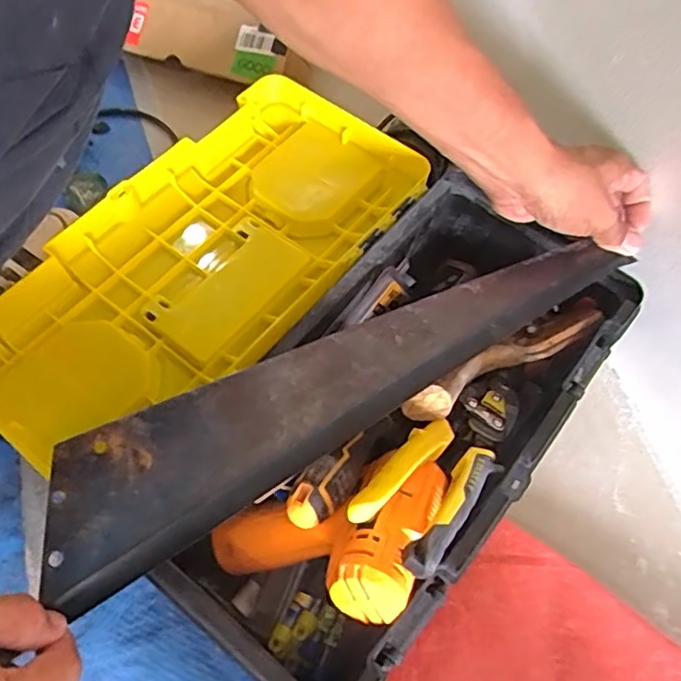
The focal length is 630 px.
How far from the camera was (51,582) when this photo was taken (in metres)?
0.361

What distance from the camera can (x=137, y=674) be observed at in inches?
18.96

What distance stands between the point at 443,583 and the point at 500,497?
67 mm

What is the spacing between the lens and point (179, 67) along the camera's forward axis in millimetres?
735

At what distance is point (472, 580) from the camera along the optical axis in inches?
20.32

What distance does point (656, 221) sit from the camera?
512 millimetres

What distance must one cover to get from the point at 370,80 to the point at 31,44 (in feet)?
0.584

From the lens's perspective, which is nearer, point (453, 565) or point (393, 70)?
point (393, 70)

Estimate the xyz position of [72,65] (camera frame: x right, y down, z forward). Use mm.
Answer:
(-134, -137, 314)

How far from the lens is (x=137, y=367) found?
0.485m

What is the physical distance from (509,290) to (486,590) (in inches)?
9.63

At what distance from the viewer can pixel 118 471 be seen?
395mm

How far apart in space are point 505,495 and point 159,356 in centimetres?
28.9

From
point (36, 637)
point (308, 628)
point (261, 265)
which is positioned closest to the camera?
point (36, 637)

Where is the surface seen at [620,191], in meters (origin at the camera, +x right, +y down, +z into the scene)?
(0.225, -0.120, 0.505)

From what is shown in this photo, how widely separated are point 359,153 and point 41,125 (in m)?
0.328

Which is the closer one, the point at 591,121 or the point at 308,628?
the point at 308,628

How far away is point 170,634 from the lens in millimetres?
497

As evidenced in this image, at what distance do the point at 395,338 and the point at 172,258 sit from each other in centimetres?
23.0

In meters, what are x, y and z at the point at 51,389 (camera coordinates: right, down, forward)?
(-0.223, 0.038, 0.484)

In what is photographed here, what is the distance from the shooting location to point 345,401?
1.386 ft

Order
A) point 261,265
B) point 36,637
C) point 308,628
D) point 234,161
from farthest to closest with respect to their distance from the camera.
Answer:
point 234,161
point 261,265
point 308,628
point 36,637

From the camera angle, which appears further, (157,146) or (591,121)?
(157,146)
